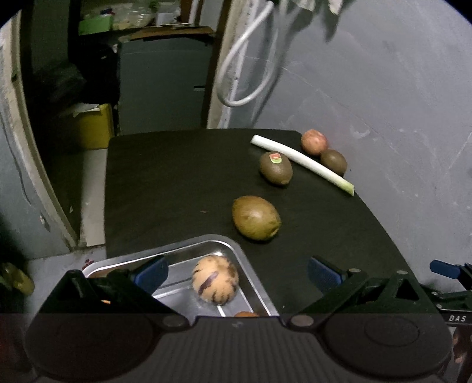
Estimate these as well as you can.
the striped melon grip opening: 4.7 cm
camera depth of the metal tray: 22.7 cm
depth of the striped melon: 20.4 cm
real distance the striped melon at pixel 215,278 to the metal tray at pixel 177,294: 6.0 cm
